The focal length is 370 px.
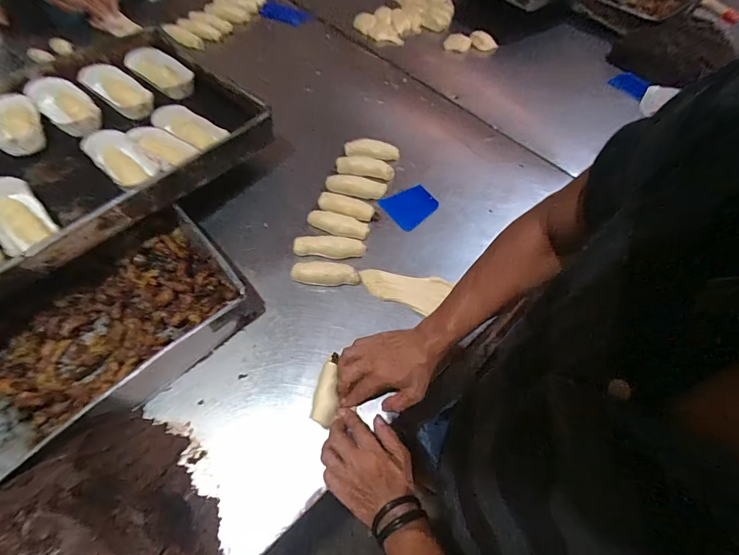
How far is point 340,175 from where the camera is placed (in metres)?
0.67

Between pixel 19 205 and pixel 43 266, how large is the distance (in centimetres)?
11.4

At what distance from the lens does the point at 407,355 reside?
45.6 centimetres

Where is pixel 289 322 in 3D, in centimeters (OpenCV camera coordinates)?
(-11.8, 6.6, 54.4)

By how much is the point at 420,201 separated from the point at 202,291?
0.39 metres

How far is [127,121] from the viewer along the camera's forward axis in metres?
0.68

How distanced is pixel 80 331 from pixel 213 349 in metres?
0.19

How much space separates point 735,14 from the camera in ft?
3.69

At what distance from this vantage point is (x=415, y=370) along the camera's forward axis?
17.62 inches

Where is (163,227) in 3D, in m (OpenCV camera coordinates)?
(-0.332, -0.081, 0.598)

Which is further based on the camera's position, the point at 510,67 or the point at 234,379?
the point at 510,67

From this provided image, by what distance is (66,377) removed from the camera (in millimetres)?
484

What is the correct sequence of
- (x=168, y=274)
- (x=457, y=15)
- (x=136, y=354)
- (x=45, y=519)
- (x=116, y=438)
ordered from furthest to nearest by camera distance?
1. (x=457, y=15)
2. (x=168, y=274)
3. (x=136, y=354)
4. (x=116, y=438)
5. (x=45, y=519)

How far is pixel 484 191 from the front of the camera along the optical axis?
0.69 metres

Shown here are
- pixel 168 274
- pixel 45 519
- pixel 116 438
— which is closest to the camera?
pixel 45 519

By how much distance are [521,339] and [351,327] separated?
23.4 cm

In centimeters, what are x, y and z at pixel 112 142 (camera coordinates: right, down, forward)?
(-40.8, -21.4, 58.8)

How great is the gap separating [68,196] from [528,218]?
634mm

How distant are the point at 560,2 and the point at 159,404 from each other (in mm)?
1303

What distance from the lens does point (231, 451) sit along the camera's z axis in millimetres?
467

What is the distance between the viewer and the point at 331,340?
1.757 ft

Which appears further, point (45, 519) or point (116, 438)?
point (116, 438)

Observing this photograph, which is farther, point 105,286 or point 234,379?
point 105,286
